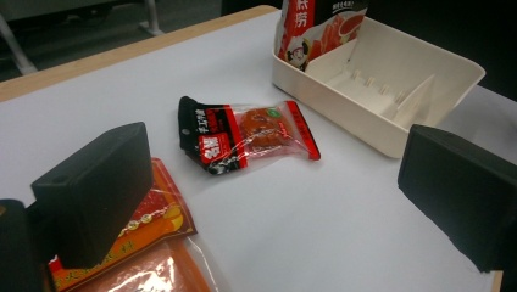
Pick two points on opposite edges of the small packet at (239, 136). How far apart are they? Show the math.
Real size ≈ 15.0 cm
Opposite edges: (180, 134), (314, 140)
Apparent size = √((314 − 180)² + (140 − 134)²) = 134 px
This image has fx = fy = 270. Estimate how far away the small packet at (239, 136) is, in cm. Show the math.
Depth = focal length × real size / apparent size = 270 × 15.0 / 134 = 30.2 cm
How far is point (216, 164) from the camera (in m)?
0.27
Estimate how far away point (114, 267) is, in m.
0.19
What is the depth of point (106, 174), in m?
0.06
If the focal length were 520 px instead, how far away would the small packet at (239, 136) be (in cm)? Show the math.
Depth = focal length × real size / apparent size = 520 × 15.0 / 134 = 58.2 cm
